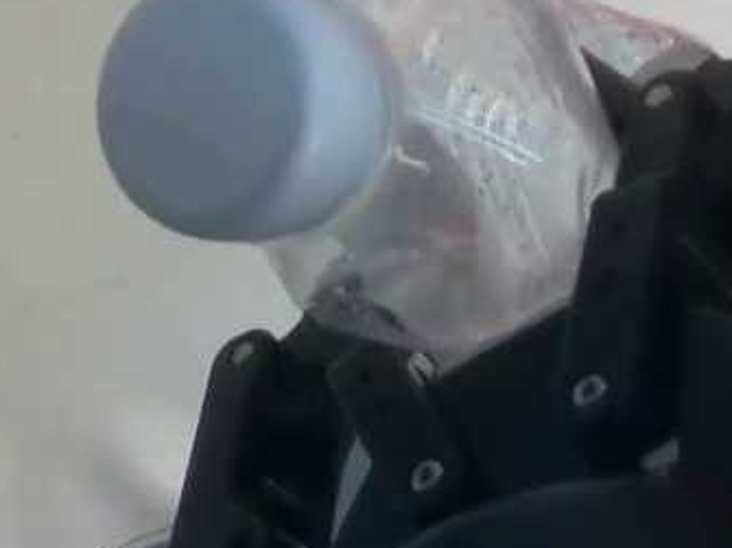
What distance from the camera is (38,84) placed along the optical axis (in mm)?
388

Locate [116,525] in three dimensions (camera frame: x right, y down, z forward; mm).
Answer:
(-138, 139, 730)

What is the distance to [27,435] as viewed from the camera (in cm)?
58.0

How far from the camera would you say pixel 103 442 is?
62.6 centimetres

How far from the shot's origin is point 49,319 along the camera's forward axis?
19.90 inches

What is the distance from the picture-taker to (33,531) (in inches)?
26.46

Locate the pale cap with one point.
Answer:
[241, 103]

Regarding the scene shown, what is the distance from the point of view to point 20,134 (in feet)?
1.32

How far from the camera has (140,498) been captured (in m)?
0.71

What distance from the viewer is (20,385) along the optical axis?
0.54 metres
